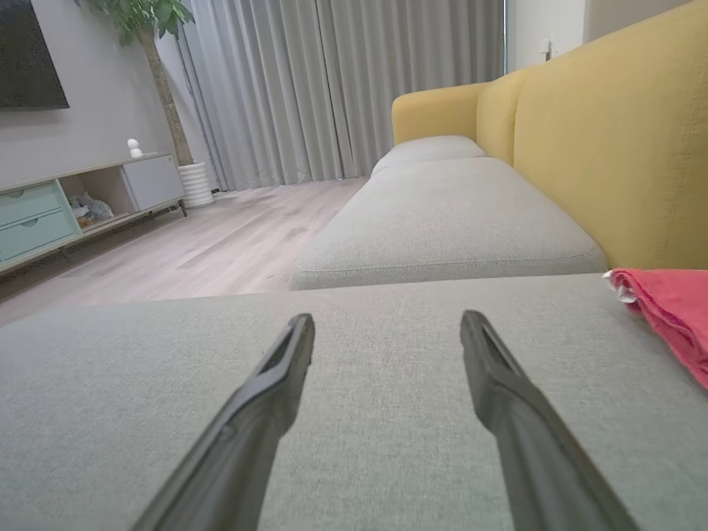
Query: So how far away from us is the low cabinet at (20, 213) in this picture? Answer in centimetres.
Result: 189.5
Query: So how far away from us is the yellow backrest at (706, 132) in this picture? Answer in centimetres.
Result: 41.8
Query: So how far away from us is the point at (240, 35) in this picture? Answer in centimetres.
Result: 349.0
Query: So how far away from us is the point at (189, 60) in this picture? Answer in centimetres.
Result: 365.7
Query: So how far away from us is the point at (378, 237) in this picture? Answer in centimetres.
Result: 68.4
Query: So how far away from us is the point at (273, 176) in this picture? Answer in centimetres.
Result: 389.6
